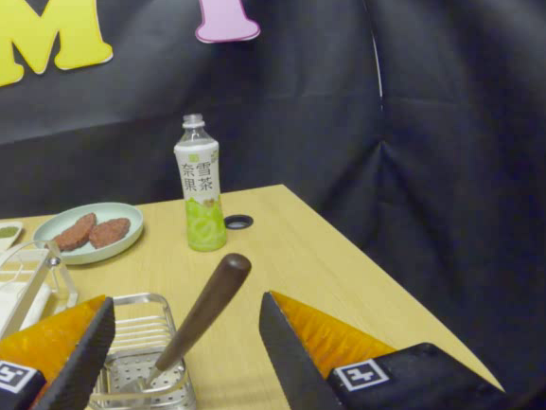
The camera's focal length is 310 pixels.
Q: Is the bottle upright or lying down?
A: Upright
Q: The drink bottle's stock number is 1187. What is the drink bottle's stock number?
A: It is 1187
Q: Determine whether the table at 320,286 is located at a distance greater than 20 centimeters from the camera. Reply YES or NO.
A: YES
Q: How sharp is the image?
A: Slightly soft and grainy
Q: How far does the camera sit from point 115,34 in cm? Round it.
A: 53
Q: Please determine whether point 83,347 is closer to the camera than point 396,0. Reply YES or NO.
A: YES
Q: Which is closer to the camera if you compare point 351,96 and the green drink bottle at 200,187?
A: green drink bottle at 200,187
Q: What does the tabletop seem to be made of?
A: It seems to be made of light-coloured wood or a wood-look laminate.
